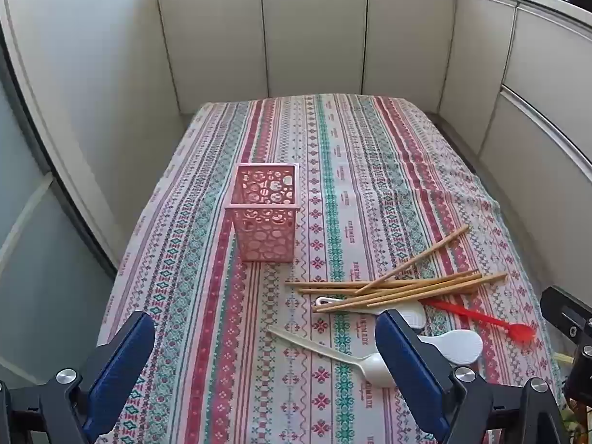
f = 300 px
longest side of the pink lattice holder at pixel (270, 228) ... 121 millimeters
